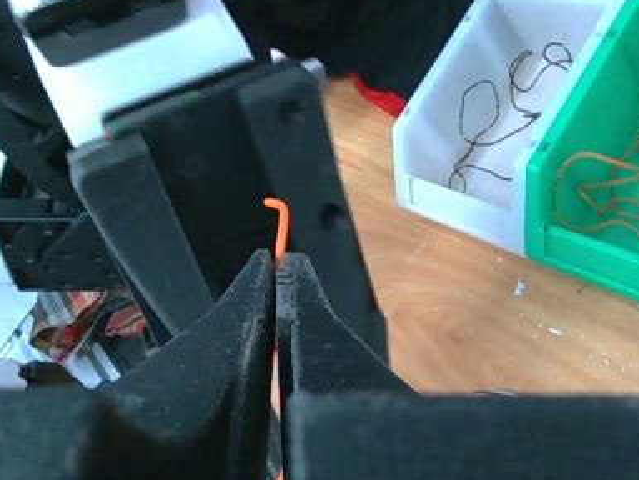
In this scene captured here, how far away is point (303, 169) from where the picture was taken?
7.81 inches

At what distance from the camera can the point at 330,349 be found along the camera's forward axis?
0.306ft

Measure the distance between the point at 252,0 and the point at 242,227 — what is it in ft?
1.422

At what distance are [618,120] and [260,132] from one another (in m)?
0.359

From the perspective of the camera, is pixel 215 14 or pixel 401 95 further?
pixel 401 95

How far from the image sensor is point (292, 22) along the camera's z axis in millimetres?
633

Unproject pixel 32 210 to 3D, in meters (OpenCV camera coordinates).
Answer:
(-0.123, -0.013, 0.304)

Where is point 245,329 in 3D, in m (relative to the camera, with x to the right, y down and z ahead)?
(-0.010, 0.012, 0.101)

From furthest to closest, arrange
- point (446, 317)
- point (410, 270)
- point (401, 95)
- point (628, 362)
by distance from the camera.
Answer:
1. point (401, 95)
2. point (410, 270)
3. point (446, 317)
4. point (628, 362)

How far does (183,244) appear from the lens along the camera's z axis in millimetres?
195

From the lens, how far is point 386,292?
56.7 centimetres

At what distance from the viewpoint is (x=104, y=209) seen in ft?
0.611

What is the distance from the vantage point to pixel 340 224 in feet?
0.669

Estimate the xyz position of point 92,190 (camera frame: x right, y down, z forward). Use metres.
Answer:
(-0.059, -0.013, 0.183)

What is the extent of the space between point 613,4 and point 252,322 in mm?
443

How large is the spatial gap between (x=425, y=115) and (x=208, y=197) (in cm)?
36.4

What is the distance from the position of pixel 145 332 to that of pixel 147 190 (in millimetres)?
550

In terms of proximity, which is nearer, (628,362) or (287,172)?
(287,172)

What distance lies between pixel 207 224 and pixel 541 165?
292 mm

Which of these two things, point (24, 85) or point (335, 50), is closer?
point (24, 85)

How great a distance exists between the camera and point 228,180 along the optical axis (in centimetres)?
19.7

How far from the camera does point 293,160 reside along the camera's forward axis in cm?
19.7

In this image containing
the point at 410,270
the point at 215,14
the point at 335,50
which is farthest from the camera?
the point at 335,50
